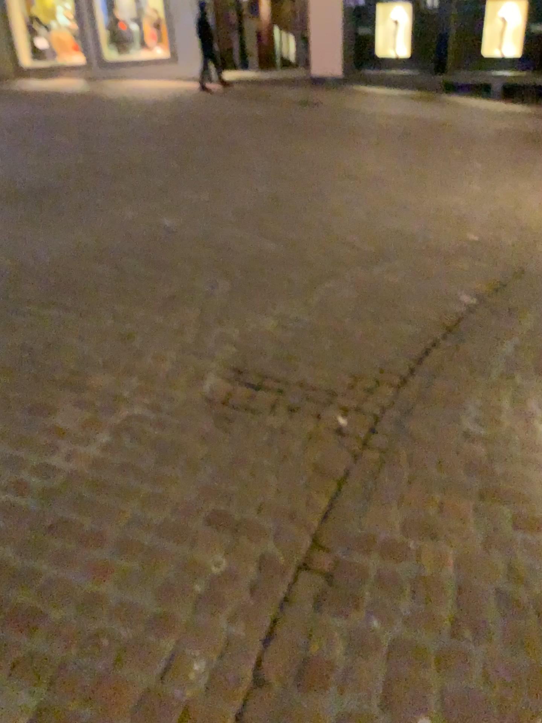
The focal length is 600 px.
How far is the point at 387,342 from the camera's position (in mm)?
2969

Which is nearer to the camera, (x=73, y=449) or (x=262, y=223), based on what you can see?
(x=73, y=449)

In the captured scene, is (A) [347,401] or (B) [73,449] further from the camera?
(A) [347,401]

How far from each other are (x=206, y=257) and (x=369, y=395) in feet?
6.35

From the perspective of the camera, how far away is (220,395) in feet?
8.02

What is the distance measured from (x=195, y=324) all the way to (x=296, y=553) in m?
1.62

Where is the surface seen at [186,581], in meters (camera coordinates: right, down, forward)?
(-0.22, 0.59, 1.56)

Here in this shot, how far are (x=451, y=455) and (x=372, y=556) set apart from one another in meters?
0.59

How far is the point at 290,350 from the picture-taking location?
2.84 meters

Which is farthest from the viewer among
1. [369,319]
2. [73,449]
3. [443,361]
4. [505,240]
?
[505,240]

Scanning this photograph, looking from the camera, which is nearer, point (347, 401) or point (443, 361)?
point (347, 401)

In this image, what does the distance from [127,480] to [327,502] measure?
64 centimetres

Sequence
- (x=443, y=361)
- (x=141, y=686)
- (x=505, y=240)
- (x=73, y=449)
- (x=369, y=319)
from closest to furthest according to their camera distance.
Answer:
(x=141, y=686) < (x=73, y=449) < (x=443, y=361) < (x=369, y=319) < (x=505, y=240)

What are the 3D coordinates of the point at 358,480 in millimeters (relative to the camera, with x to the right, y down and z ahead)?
(288, 410, 1961)

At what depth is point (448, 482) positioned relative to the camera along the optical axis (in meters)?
1.93

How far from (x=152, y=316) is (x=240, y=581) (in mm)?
1823

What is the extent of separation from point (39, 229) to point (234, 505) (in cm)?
340

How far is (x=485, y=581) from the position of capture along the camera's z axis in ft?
5.07

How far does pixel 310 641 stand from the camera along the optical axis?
141 centimetres

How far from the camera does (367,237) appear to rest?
4.56 meters

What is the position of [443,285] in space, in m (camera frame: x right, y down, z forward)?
(1.08, -0.42, 3.75)

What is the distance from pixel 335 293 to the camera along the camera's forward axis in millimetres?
3527

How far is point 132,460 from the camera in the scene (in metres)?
2.03
